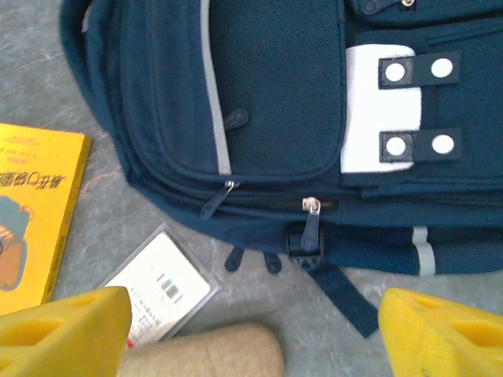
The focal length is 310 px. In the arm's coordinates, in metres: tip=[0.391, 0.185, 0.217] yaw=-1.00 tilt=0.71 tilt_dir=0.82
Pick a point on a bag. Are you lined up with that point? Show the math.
Bag: pixel (322, 133)
Where the gripper would land, going straight down: (299, 271)
Offset right in the image ≈ 0.024 m
Offset up in the image ≈ 0.110 m
Image right, in the arm's axes = (cos(yaw), sin(yaw)) = (cos(-1.00), sin(-1.00)) = (0.540, -0.841)
Image up, in the arm's axes = (-sin(yaw), cos(yaw)) = (0.841, 0.540)
Move = offset right * image right + offset up * image up = 0.024 * (0.540, -0.841) + 0.110 * (0.841, 0.540) = (0.105, 0.039) m
Target = tip + move = (0.391, 0.185) + (0.105, 0.039) = (0.496, 0.224) m
Length of the move = sqrt(0.105^2 + 0.039^2) = 0.112 m
Lined up (within 0.02 m)? 0.112 >= 0.02, so no
